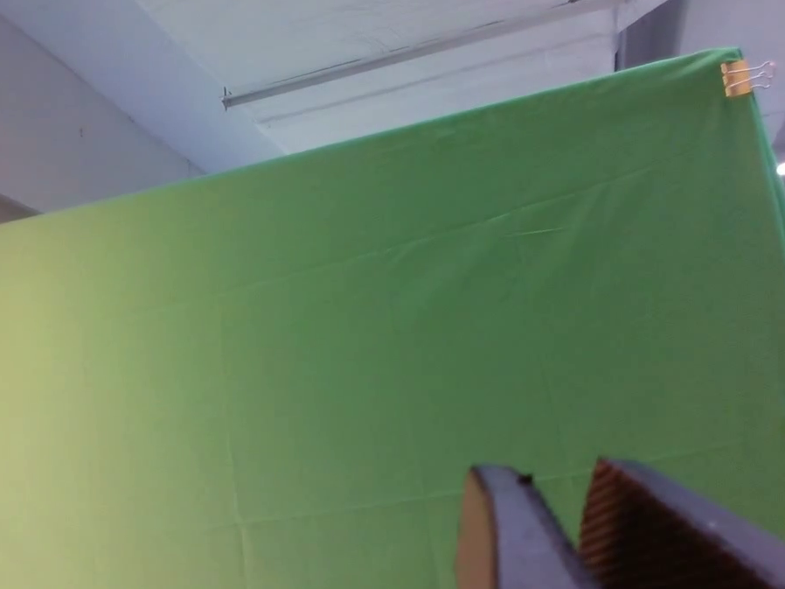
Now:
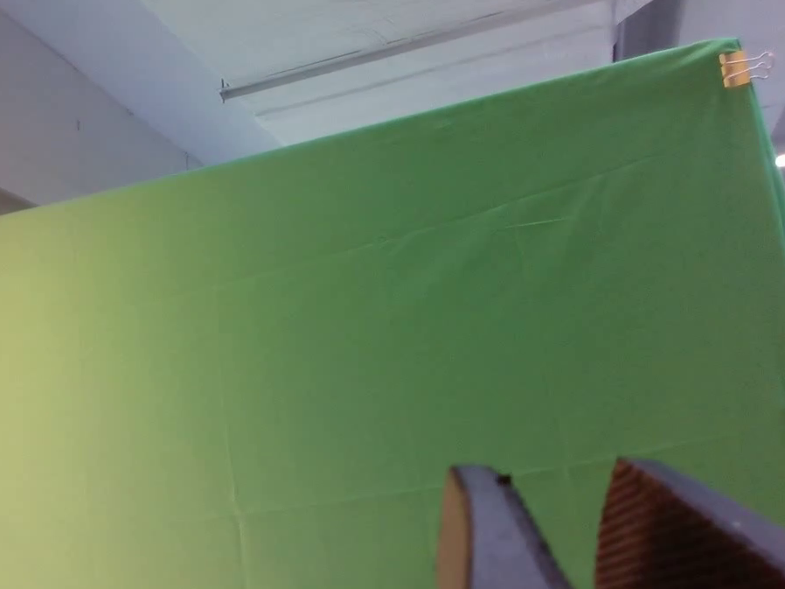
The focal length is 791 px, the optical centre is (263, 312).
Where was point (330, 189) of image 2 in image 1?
[333, 197]
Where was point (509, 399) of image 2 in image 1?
[511, 407]
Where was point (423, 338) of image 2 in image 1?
[426, 346]
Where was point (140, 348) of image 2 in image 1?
[142, 356]
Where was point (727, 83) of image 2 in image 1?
[729, 92]
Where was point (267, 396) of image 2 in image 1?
[269, 404]
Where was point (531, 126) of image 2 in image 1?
[533, 135]
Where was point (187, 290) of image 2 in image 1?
[190, 298]
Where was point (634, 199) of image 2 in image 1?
[636, 208]
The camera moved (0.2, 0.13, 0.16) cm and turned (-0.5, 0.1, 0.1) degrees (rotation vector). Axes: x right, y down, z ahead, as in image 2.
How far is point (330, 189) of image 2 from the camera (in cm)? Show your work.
In image 1: (333, 197)
Lens distortion: small
Corrected for the turn = (333, 197) rotated by (0.5, -0.1, -0.1) degrees = (331, 190)
Parallax in x = 331 - 330 = 1 px, too small to triangulate
Depth: about 89.4 cm
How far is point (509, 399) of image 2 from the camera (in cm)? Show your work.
In image 1: (511, 407)
Lens distortion: small
Corrected for the turn = (511, 407) rotated by (0.5, -0.1, -0.1) degrees = (509, 400)
Parallax in y = 400 - 399 = 1 px, too small to triangulate
Depth: about 77.4 cm
